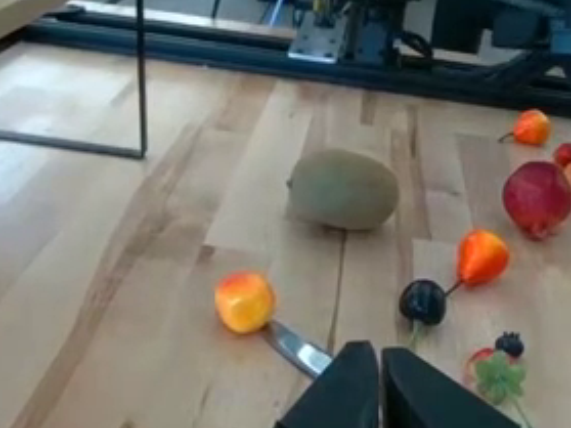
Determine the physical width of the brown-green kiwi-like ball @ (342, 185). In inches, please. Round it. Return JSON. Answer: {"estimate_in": 3}
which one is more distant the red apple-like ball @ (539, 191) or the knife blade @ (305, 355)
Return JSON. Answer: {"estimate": "red apple-like ball"}
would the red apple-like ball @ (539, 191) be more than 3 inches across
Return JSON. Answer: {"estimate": false}
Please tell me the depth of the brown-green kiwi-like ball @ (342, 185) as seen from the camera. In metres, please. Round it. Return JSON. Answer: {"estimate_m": 0.42}
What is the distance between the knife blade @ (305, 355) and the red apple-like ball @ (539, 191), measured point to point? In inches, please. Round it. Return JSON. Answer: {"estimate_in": 9}
